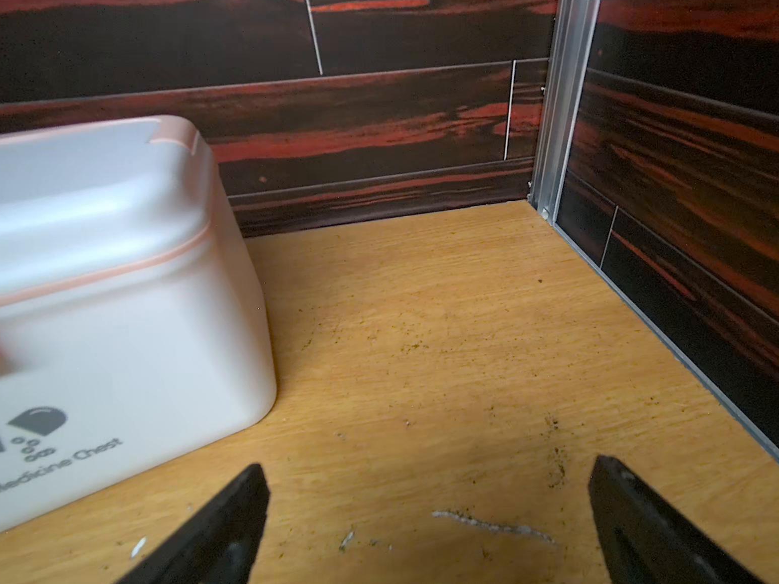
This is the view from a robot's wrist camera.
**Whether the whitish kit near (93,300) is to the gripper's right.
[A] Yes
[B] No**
[B] No

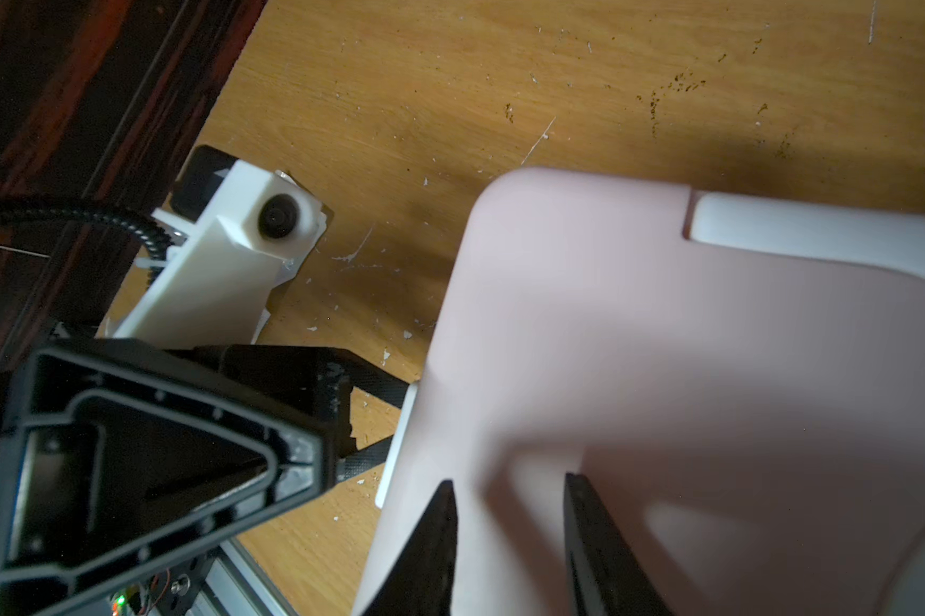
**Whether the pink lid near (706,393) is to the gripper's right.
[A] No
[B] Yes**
[B] Yes

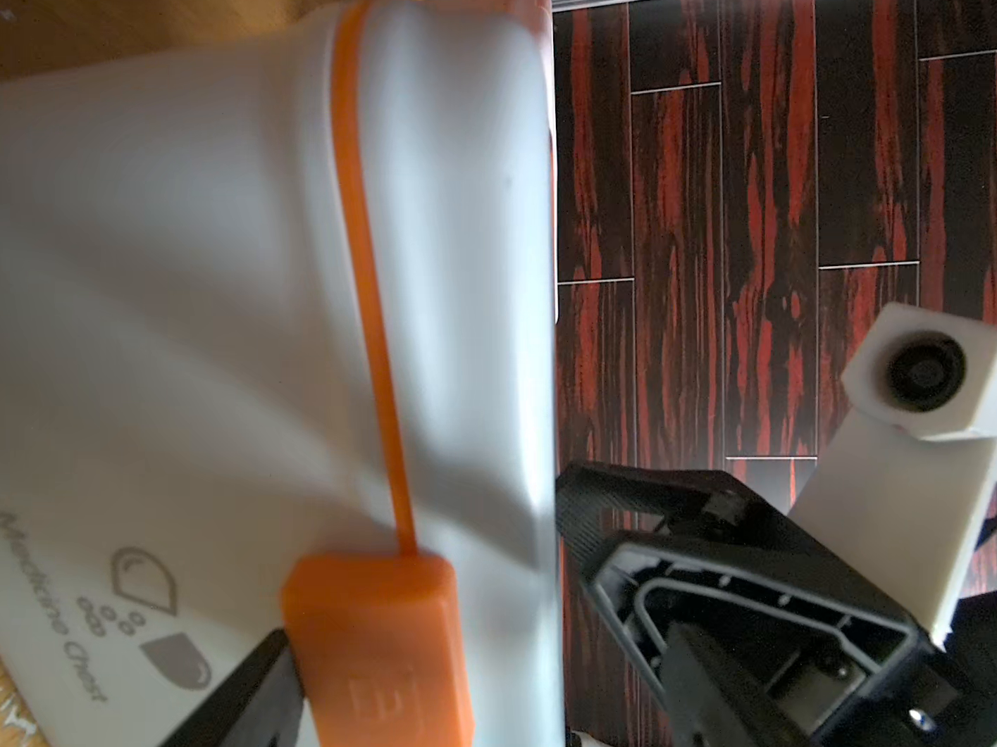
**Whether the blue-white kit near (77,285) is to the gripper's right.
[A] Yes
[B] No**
[B] No

